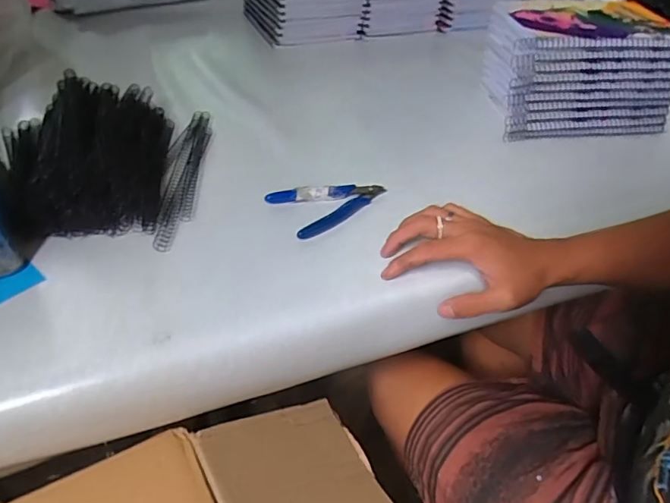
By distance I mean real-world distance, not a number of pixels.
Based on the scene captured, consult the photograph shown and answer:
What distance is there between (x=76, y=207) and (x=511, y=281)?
1.238 ft

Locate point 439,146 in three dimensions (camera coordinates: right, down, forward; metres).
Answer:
(0.156, -0.157, 0.725)

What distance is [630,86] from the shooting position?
1.933ft

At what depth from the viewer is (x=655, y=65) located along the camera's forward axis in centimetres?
57.8

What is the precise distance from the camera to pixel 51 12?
2.775 ft

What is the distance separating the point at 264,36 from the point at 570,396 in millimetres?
715

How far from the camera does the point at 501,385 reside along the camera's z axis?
0.547 metres

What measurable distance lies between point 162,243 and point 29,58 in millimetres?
450

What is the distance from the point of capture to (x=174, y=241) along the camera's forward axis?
44.6cm

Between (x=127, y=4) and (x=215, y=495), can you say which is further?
(x=127, y=4)

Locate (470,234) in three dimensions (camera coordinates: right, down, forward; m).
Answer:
(0.113, -0.015, 0.407)

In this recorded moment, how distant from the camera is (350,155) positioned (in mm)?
672

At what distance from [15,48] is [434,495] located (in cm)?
76.9

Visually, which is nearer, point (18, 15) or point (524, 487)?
point (524, 487)

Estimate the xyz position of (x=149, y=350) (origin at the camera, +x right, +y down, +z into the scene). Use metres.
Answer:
(-0.138, 0.073, 0.357)

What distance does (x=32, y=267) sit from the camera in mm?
409

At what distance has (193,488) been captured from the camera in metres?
0.410

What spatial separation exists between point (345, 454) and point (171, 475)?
18.4 cm

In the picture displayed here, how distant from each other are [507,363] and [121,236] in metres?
0.532

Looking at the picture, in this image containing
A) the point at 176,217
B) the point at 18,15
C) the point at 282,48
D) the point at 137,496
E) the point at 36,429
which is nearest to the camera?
the point at 36,429

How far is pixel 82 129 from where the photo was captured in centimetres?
48.8

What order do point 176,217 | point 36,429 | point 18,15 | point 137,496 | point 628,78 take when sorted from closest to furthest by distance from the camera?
point 36,429 < point 137,496 < point 176,217 < point 628,78 < point 18,15

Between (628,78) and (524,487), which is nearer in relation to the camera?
(524,487)
